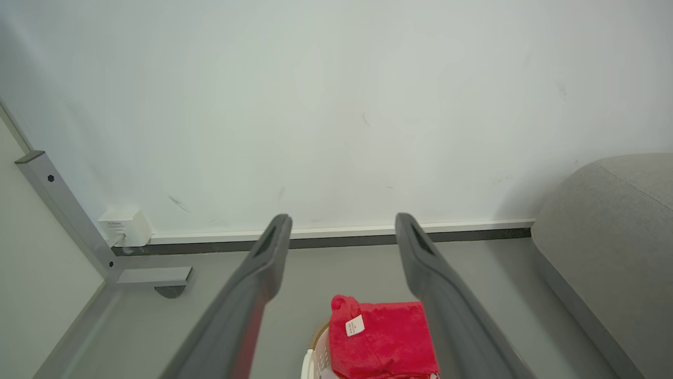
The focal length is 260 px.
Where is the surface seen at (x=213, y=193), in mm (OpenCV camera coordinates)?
(-306, -17, 637)

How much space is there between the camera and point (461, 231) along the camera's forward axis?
749 mm

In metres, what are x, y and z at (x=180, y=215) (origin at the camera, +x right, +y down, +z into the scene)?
(-0.412, 0.037, 0.669)

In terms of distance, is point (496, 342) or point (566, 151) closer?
point (496, 342)

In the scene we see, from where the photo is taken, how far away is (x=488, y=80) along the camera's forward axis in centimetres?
51.6

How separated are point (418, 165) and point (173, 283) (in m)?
0.64

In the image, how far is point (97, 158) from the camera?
0.56 m

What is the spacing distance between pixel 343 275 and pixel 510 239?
0.52 metres

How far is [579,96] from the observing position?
540mm

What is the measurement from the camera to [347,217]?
27.74 inches

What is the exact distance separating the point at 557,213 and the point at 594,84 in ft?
0.96

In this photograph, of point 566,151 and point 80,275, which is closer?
point 80,275

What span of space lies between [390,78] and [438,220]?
41.2 centimetres

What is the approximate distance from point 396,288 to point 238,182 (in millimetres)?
467

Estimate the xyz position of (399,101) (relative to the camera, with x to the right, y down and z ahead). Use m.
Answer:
(0.131, -0.207, 0.533)

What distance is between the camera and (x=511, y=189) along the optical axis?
2.229 feet

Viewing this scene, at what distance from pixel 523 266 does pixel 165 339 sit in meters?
0.90

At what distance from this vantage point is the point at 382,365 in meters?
0.39

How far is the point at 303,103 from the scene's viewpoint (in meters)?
0.53

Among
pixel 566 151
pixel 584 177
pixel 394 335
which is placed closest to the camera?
pixel 394 335

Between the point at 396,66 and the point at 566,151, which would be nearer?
the point at 396,66

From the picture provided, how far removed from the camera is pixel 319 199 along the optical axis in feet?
2.18

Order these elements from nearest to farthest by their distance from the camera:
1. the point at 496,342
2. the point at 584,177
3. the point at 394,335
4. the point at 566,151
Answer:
the point at 496,342 → the point at 394,335 → the point at 584,177 → the point at 566,151
